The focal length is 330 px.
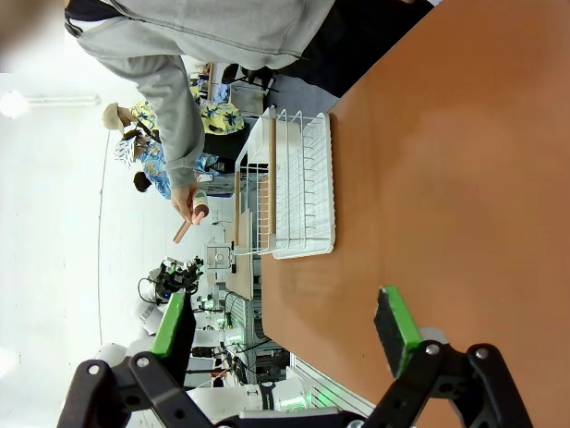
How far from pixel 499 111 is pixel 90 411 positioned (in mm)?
420

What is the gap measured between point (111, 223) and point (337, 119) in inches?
165.82

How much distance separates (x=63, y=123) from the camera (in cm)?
399.3

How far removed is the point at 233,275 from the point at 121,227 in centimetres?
240.7

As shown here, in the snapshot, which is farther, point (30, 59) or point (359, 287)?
point (30, 59)

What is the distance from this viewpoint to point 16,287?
352.0 centimetres

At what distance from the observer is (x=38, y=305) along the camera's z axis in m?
3.614

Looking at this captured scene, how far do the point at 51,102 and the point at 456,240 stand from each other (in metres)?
5.377

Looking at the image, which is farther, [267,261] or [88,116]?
[88,116]

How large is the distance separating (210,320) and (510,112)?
11.203 ft

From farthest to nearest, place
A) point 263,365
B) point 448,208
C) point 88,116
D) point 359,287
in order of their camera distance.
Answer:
point 88,116
point 263,365
point 359,287
point 448,208

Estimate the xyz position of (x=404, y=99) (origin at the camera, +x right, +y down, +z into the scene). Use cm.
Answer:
(18.6, -18.0, 48.0)

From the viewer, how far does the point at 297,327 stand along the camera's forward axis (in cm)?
87.7

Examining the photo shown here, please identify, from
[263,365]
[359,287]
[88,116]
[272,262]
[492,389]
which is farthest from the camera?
[88,116]

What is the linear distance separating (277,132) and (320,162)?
4.87 inches

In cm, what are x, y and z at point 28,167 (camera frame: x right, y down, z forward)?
(-367.4, -67.2, 375.4)

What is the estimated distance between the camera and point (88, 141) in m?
4.099

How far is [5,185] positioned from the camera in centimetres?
359.8

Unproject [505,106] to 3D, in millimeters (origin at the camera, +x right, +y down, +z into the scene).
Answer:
(244, -120, 300)

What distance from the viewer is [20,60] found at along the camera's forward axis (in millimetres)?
3118

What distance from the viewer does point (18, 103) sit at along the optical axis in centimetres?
354.9

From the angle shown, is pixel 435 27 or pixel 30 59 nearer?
pixel 435 27

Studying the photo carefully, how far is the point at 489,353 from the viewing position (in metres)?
0.096
